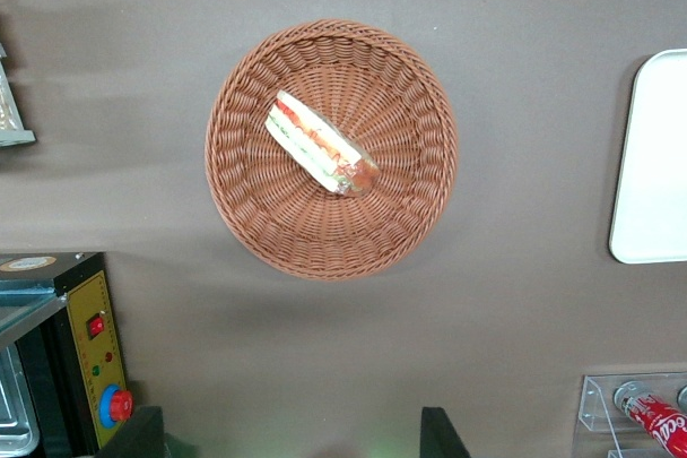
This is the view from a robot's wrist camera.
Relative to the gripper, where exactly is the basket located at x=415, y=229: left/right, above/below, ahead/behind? Right 12.1 centimeters; up 4.4 centimeters; forward 39.0 centimeters
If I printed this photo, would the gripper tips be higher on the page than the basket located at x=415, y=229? No
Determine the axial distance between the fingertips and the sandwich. Roughly 32.0 centimeters
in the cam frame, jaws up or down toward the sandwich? Up
